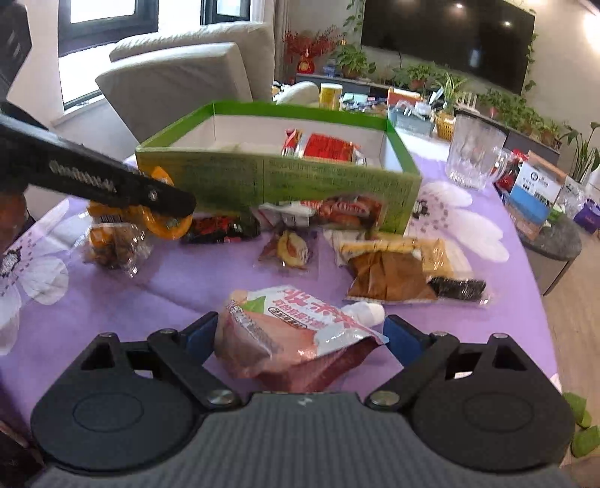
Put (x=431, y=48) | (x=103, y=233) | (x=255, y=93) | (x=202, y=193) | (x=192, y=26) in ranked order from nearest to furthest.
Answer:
1. (x=103, y=233)
2. (x=202, y=193)
3. (x=255, y=93)
4. (x=192, y=26)
5. (x=431, y=48)

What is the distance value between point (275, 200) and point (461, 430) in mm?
225

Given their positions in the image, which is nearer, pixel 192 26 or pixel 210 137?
pixel 210 137

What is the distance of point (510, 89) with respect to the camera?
1.653 m

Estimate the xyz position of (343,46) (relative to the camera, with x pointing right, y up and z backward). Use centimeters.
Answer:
(34.8, 173.1, -191.1)

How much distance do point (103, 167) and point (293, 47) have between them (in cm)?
257.7

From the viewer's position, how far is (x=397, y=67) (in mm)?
1949

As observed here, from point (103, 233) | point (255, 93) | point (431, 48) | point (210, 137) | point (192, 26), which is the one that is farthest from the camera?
point (431, 48)

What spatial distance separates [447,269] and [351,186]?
11.2cm

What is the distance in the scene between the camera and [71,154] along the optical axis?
0.084 meters

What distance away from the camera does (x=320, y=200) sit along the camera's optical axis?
23.6cm

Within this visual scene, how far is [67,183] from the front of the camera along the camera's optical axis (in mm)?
86

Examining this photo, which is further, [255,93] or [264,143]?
[255,93]

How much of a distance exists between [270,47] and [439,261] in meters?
0.721

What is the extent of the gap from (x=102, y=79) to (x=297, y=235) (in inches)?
35.31

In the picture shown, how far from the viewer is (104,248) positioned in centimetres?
18.1

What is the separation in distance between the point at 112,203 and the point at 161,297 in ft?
0.324

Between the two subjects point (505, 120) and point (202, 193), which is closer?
point (202, 193)

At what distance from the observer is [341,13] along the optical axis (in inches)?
68.87

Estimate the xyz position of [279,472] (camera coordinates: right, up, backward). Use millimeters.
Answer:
(-4, -37, -35)

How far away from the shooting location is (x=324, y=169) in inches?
8.59

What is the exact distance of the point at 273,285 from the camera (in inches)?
7.96

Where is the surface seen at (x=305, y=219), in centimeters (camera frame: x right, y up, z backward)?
(0.2, 2.2, -21.3)
